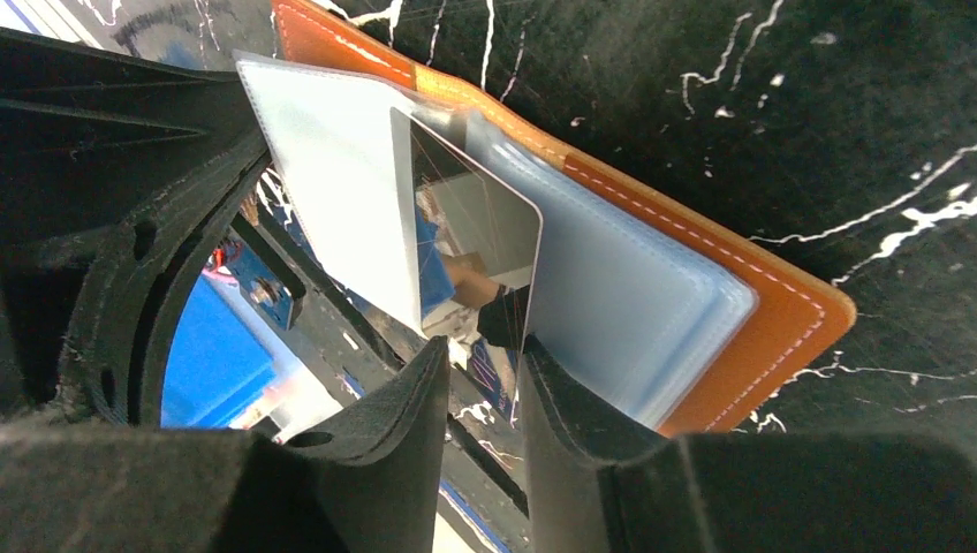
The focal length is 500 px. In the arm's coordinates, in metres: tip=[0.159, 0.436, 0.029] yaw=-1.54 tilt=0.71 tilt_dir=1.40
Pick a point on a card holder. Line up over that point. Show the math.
Card holder: pixel (802, 317)
Where the gripper would land: (491, 337)
Offset right in the picture ≈ 0.069 m
Offset up in the picture ≈ 0.051 m
Picture right, in the arm's axes = (cos(yaw), sin(yaw)) = (cos(-1.54), sin(-1.54)) = (0.031, -1.000)
Picture up, in the arm's axes = (-sin(yaw), cos(yaw)) = (1.000, 0.031)
Move = offset right · picture right + offset up · picture up = 0.069 · (0.031, -1.000) + 0.051 · (1.000, 0.031) = (0.053, -0.067) m
Goal = tip + move = (0.159, 0.436) + (0.053, -0.067) = (0.212, 0.369) m
Length of the move = √(0.053² + (-0.067)²) = 0.085 m
Lined up already (within 0.02 m)? 0.085 ≥ 0.02, so no
